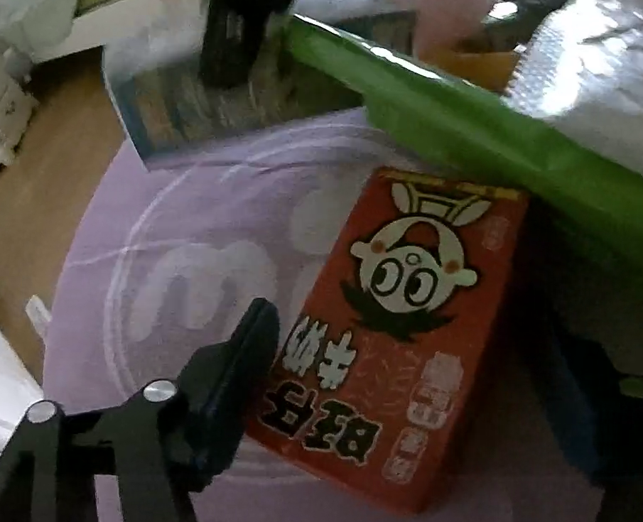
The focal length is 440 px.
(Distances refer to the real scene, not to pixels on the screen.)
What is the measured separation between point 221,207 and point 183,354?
0.072 m

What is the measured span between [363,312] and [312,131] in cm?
12.8

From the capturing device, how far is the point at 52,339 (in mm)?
195

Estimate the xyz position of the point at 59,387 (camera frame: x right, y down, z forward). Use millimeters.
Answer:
(-128, 64, 178)

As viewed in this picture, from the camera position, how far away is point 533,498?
0.096m

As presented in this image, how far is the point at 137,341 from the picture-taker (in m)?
0.178

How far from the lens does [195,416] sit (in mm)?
81

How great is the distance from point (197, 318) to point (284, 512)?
8.4 cm

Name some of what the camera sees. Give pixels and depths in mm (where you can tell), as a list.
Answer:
- red snack box (401, 345): 94 mm
- green packet (550, 175)

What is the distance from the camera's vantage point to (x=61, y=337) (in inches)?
7.60

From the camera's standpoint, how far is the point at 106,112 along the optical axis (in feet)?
5.357

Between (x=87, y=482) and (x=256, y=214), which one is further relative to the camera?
(x=256, y=214)

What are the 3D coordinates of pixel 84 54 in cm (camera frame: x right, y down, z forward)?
(-150.2, -116.0, 217.0)

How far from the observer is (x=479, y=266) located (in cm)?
9.4

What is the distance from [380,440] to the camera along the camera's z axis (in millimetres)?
87

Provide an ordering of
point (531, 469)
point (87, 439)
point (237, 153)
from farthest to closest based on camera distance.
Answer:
1. point (237, 153)
2. point (531, 469)
3. point (87, 439)

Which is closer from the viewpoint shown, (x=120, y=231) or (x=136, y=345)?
(x=136, y=345)

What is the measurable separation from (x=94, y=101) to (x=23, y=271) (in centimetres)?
89.0
